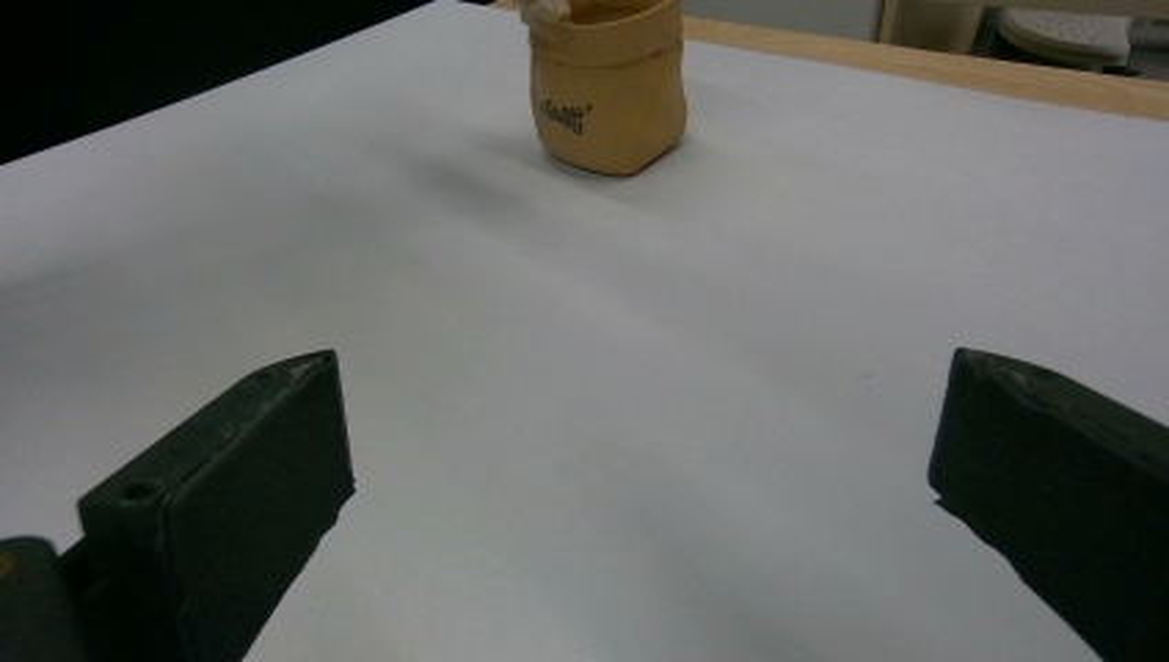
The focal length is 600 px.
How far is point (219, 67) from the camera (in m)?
0.731
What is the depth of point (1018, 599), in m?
0.141
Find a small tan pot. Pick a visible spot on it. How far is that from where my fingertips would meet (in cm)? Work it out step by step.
Where the fingertips would meet: at (630, 365), depth ≈ 11.2 cm
Small tan pot: at (610, 86), depth ≈ 28.2 cm
Ahead = object depth - fingertip depth = 28.2 - 11.2 = 17.0 cm
Right of the fingertips ≈ 0.4 cm
Down from the fingertips ≈ -12.1 cm
Total distance = sqrt(ahead^2 + right^2 + down^2) = sqrt(17.0^2 + 0.4^2 + (-12.1)^2) = 20.9 cm
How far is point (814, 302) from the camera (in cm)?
22.5
